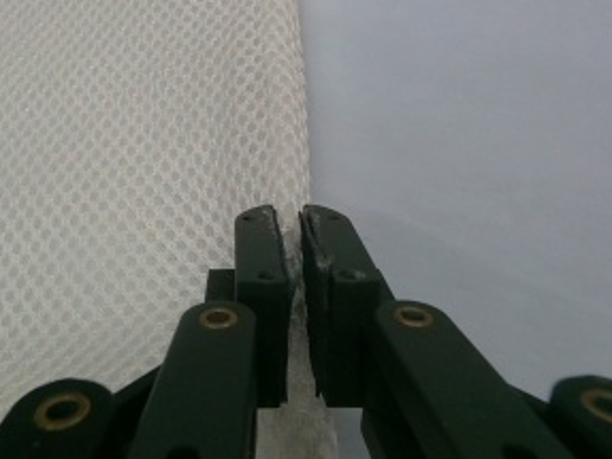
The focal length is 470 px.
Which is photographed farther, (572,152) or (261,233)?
(572,152)

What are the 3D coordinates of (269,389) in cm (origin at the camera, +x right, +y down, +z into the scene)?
(-0.7, 2.8, 8.1)

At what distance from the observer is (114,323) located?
0.113 meters

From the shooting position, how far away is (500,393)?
0.058 meters

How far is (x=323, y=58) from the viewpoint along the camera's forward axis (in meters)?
0.160

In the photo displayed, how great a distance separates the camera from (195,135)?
14.7 centimetres

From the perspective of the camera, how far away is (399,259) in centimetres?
13.0

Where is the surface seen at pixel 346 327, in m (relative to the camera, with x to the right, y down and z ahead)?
(0.006, 0.016, 0.078)

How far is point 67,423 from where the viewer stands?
0.054m

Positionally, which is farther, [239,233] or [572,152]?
[572,152]

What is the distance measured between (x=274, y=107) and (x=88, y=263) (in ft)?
0.235

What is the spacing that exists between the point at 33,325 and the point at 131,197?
45 mm

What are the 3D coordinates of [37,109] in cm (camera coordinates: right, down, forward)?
(-9.6, -4.3, 15.7)

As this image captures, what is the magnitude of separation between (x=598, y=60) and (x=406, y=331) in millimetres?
128

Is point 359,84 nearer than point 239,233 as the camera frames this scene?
No

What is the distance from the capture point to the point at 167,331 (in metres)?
0.110

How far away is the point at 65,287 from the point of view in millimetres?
121

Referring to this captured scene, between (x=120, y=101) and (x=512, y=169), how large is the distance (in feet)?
0.420

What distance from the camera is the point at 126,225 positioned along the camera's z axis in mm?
130

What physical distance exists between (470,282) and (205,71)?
109mm
